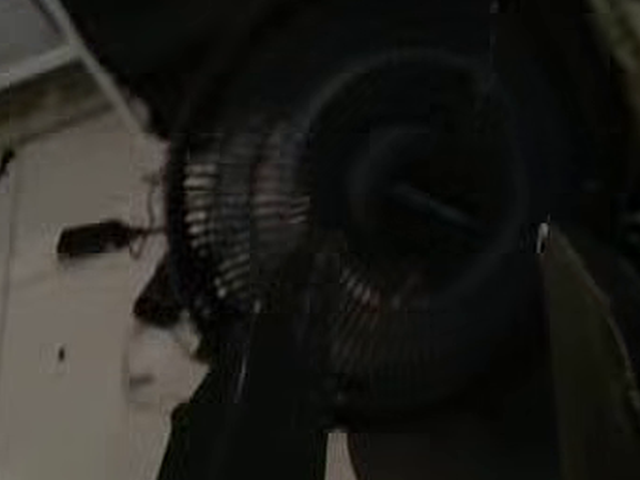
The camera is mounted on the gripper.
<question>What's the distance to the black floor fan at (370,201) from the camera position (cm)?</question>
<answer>54.1</answer>
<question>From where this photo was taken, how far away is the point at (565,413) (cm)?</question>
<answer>9.3</answer>
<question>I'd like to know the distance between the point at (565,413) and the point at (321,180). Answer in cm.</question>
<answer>44.1</answer>
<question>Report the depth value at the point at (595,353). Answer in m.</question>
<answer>0.085</answer>
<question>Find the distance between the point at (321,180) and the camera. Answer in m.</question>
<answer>0.529</answer>
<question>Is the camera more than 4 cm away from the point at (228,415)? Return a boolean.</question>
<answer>true</answer>
